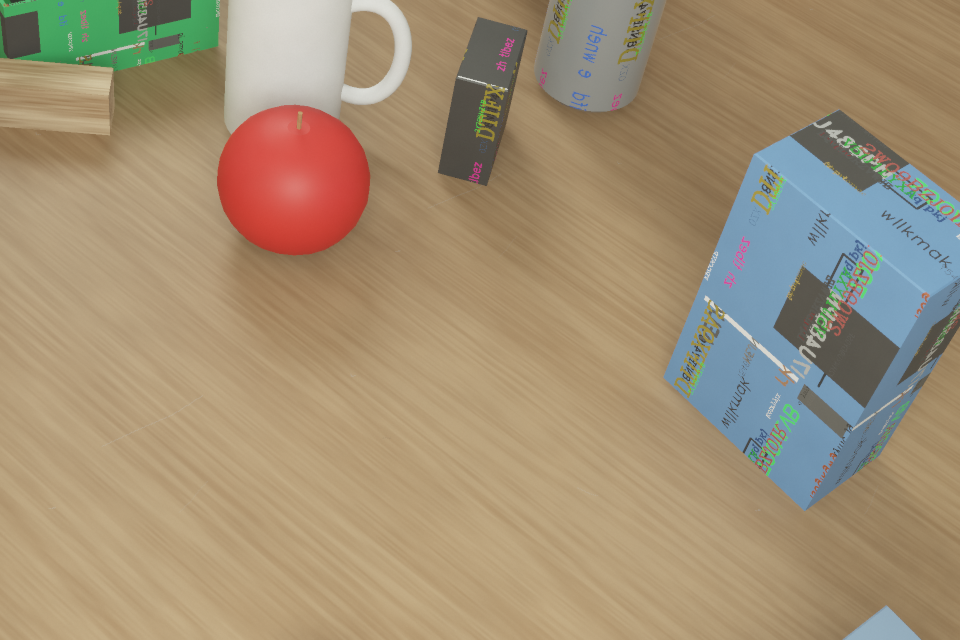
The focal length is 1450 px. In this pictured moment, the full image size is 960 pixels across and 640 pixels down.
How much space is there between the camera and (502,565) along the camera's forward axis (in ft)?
2.279

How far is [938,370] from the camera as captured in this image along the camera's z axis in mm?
828

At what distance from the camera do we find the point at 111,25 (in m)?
0.855

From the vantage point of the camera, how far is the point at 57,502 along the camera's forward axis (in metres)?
0.678

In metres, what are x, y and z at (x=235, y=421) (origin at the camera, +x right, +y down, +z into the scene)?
(-0.122, 0.051, 0.725)

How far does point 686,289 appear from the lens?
838mm

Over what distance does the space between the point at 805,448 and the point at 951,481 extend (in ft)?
0.344

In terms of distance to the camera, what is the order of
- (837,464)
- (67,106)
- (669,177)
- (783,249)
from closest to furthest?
(783,249)
(837,464)
(67,106)
(669,177)

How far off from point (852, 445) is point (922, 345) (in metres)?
0.069

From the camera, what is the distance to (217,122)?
2.843ft

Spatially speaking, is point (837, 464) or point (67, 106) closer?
point (837, 464)

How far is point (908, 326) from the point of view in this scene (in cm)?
63.9

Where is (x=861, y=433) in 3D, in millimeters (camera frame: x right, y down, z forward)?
(187, 56, 712)

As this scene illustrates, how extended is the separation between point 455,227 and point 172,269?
0.164 meters

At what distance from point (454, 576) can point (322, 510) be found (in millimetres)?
71

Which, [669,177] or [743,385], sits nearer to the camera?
[743,385]

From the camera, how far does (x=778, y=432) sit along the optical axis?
73.5 centimetres

